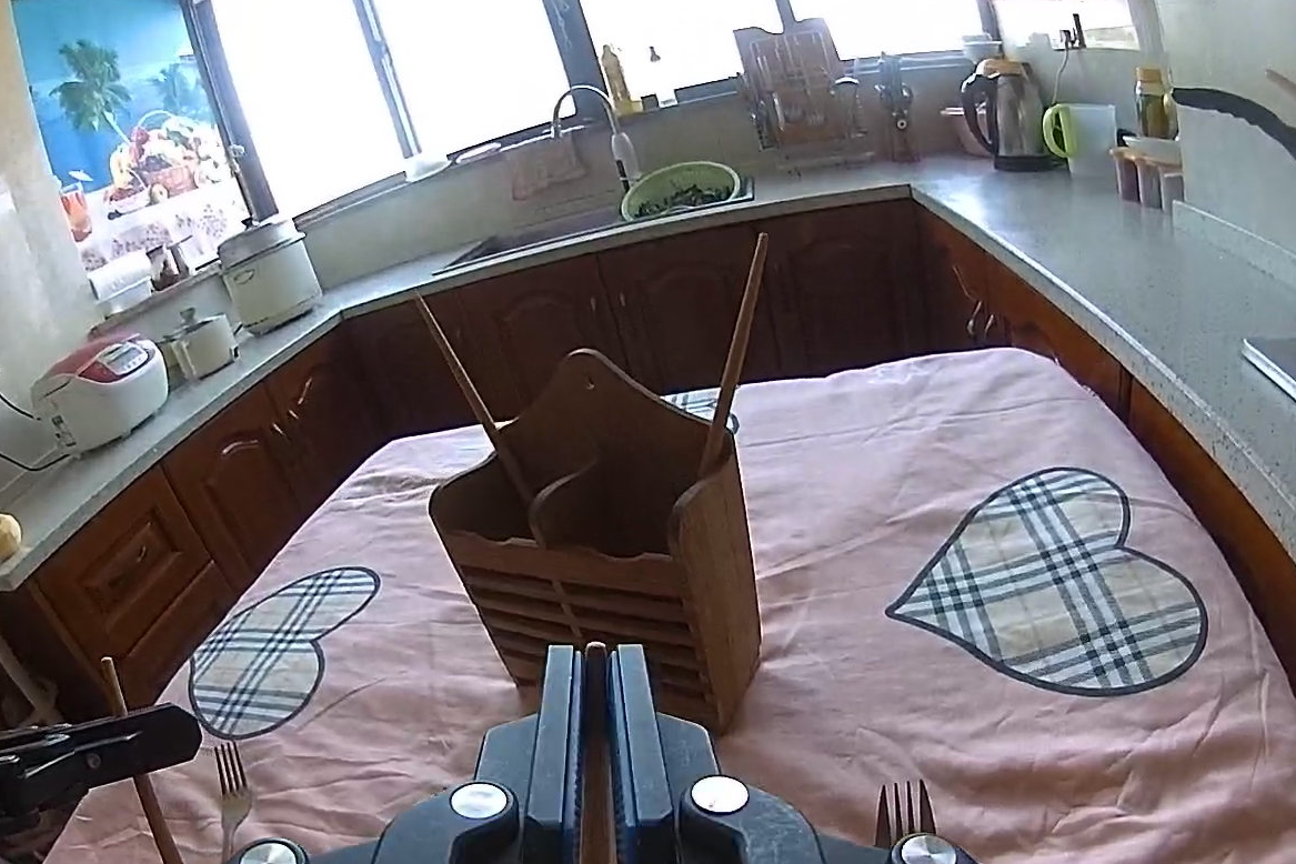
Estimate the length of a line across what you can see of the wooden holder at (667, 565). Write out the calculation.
Actual size ≈ 19.4 cm
Opposite edges: (501, 440), (748, 685)
Size in pixels = √((748 − 501)² + (685 − 440)²) = 348 px
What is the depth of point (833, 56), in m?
1.478
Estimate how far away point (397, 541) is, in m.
0.616
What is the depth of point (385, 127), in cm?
211.7
